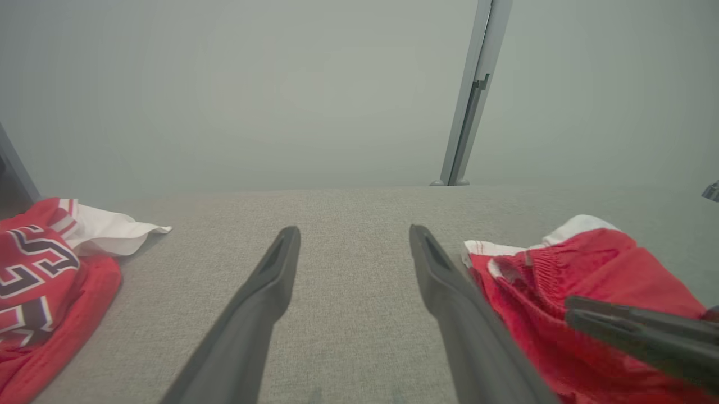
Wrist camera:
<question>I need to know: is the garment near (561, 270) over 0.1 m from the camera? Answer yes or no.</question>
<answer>yes</answer>
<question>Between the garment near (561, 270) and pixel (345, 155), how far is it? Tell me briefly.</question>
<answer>Around 0.530 m.</answer>
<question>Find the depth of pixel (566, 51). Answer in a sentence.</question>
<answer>That's 0.597 m.</answer>
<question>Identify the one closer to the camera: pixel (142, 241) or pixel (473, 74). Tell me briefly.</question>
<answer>Pixel (142, 241).</answer>
